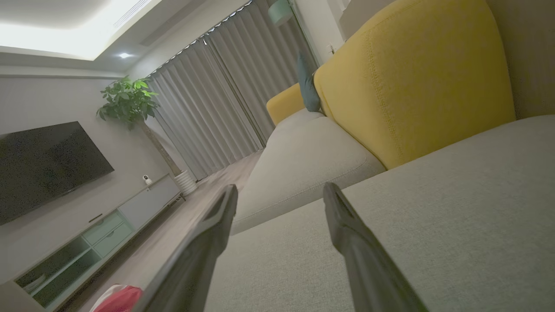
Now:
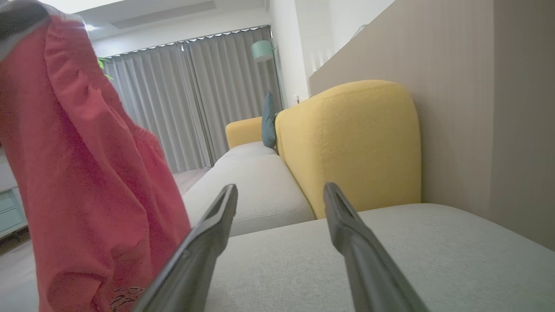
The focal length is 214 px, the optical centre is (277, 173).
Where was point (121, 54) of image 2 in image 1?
[157, 69]
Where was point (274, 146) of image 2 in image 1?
[319, 109]
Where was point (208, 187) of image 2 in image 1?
[268, 166]
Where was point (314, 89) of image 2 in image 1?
[347, 31]
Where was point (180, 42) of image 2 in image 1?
[201, 37]
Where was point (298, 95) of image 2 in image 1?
[331, 45]
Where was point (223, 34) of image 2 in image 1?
[237, 12]
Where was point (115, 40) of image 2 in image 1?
[149, 58]
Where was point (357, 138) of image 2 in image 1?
[420, 63]
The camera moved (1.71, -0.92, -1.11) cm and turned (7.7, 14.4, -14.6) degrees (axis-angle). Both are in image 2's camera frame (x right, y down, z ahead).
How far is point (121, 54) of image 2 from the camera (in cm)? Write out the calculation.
Same point in image 1: (157, 69)
Lens distortion: small
Corrected for the turn = (157, 69) rotated by (-7.7, -14.4, 14.6) degrees = (118, 52)
Disparity in x = 118 - 121 = -3 px, too small to triangulate
Estimated depth ≈ 328.7 cm
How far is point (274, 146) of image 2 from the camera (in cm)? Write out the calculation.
Same point in image 1: (319, 109)
Lens distortion: small
Corrected for the turn = (319, 109) rotated by (-7.7, -14.4, 14.6) degrees = (275, 146)
Disparity in x = 275 - 274 = 1 px, too small to triangulate
Estimated depth ≈ 206.6 cm
